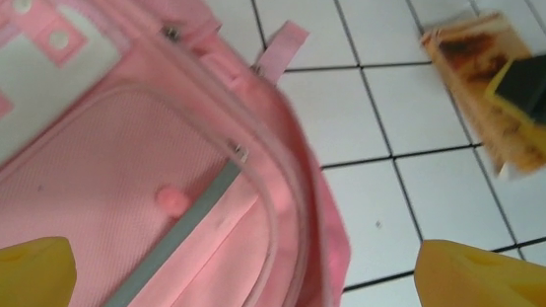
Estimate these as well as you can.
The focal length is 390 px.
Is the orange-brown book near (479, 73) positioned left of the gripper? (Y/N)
N.
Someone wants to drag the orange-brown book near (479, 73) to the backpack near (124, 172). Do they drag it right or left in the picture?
Left.
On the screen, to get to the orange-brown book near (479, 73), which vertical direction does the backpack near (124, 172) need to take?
Up.
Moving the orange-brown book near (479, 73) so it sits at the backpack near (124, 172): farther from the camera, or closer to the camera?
Closer.
